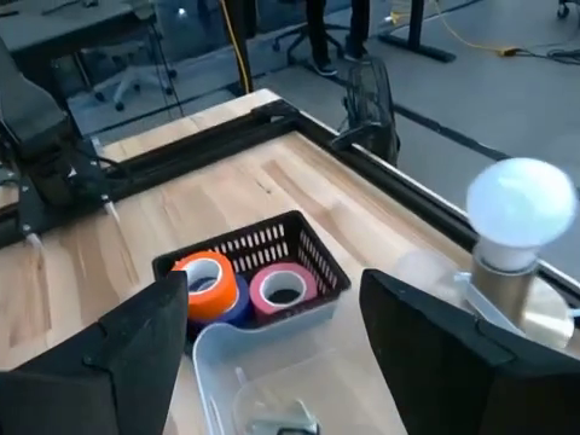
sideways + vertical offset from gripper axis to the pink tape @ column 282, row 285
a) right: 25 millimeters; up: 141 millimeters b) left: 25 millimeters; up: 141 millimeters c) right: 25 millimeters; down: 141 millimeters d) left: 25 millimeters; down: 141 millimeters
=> c
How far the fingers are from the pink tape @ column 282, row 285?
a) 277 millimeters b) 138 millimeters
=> a
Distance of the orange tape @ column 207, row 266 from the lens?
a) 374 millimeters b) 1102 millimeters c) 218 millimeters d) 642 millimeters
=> a
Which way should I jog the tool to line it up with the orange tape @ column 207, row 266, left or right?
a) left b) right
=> a
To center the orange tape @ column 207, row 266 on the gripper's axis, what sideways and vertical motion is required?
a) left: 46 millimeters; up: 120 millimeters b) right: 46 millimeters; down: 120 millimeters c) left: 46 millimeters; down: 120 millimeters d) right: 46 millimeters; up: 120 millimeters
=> c
